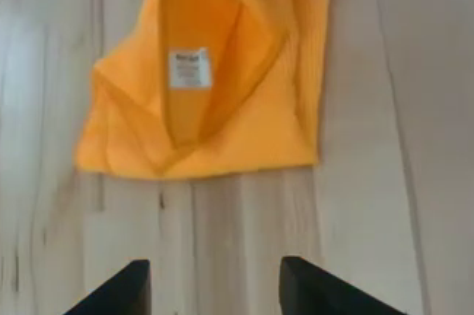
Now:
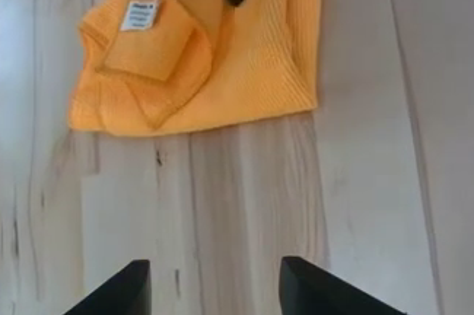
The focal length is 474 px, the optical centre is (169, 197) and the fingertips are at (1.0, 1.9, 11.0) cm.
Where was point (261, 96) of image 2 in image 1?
[265, 148]
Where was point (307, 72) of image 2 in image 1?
[308, 129]
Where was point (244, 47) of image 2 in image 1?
[250, 102]
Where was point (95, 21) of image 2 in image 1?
[104, 69]
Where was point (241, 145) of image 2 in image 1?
[242, 193]
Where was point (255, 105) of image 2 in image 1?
[259, 156]
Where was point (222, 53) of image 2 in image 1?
[228, 106]
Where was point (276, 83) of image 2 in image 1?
[279, 136]
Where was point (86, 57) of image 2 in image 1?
[95, 101]
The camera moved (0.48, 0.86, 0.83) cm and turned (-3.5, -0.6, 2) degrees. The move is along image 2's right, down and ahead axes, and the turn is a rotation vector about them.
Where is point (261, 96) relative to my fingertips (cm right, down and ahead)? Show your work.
Match in image 1: (265, 148)
Lens distortion: small
Corrected for the turn = (265, 148) rotated by (3.5, 0.6, -2) degrees = (269, 115)
Parallax in y = 115 - 96 = 19 px
Pixels from centre = 115 - 197 = -82 px
Depth = (focal length * move down - pixels from centre * move ahead) / parallax = (474 * 0.86 - (-82) * 0.83) / 19 = (407.64 - (-68.06)) / 19 = 475.7 / 19 = 25.0 cm
Right of the camera = (x - centre x) * depth / focal length = (261 - 169) * 25.0 / 474 = 4.9 cm
Down from the camera = (y - centre y) * depth / focal length = (96 - 197) * 25.0 / 474 = -5.3 cm
Offset = (right, down, depth) - fingertips = (4.9, -5.3, 25.0) - (1.0, 1.9, 11.0) = (3.9, -7.2, 14.0) cm
Would the fingertips close on that exact spot? no
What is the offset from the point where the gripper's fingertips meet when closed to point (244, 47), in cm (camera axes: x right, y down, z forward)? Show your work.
Match in image 1: (250, 102)
Lens distortion: small
Corrected for the turn = (250, 102) rotated by (3.5, 0.6, -2) degrees = (252, 68)
Parallax in y = 68 - 47 = 21 px
Pixels from centre = 68 - 197 = -129 px
Depth = (focal length * move down - pixels from centre * move ahead) / parallax = (474 * 0.86 - (-129) * 0.83) / 21 = (407.64 - (-107.07)) / 21 = 514.71 / 21 = 24.5 cm
Right of the camera = (x - centre x) * depth / focal length = (244 - 169) * 24.5 / 474 = 3.9 cm
Down from the camera = (y - centre y) * depth / focal length = (47 - 197) * 24.5 / 474 = -7.8 cm
Offset = (right, down, depth) - fingertips = (3.9, -7.8, 24.5) - (1.0, 1.9, 11.0) = (2.9, -9.7, 13.5) cm
Would the fingertips close on that exact spot? no
